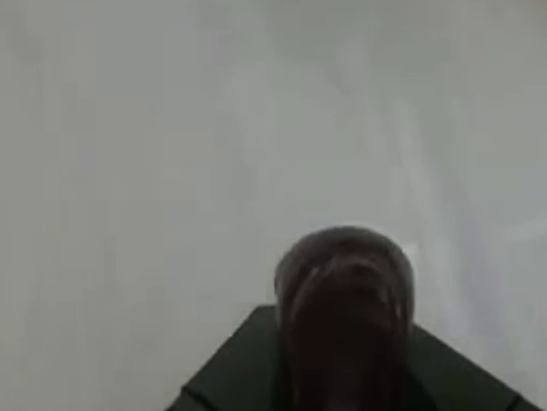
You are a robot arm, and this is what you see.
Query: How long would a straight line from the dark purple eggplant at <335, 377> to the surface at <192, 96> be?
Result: 125mm.
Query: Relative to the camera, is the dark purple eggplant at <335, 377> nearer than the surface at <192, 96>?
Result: Yes.
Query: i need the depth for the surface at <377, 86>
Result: 191mm.
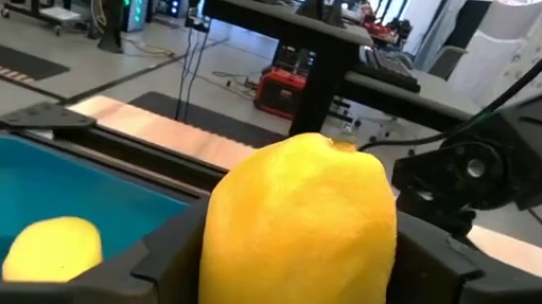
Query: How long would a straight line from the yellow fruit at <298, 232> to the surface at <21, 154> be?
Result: 192mm.
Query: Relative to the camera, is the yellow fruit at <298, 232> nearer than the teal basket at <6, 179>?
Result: Yes.
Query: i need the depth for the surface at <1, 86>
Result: 2085mm.
